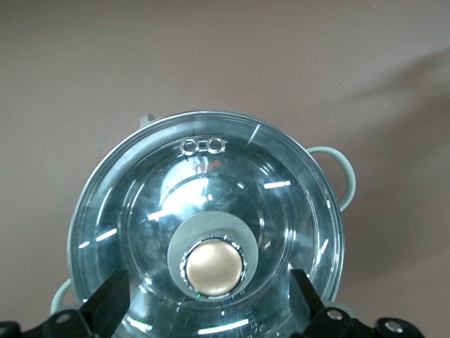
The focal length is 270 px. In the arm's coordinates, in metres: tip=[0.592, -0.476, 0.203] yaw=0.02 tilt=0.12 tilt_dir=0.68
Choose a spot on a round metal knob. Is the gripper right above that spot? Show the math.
Round metal knob: at (214, 267)
Where the gripper would land: (209, 266)
Gap right in the picture ≈ 0.003 m
Gap up in the picture ≈ -0.001 m
Picture right, in the arm's axes = (cos(yaw), sin(yaw)) = (cos(0.02), sin(0.02)) = (1.000, 0.020)
Picture up, in the arm's axes = (-sin(yaw), cos(yaw)) = (-0.020, 1.000)
Move = gap right * picture right + gap up * picture up = 0.003 * (1.000, 0.020) + (-0.001) * (-0.020, 1.000) = (0.003, -0.001) m
Goal = tip + move = (0.592, -0.476) + (0.003, -0.001) = (0.595, -0.477) m
Length of the move = sqrt(0.003^2 + (-0.001)^2) = 0.003 m
Lined up (within 0.02 m)? 0.003 < 0.02, so yes
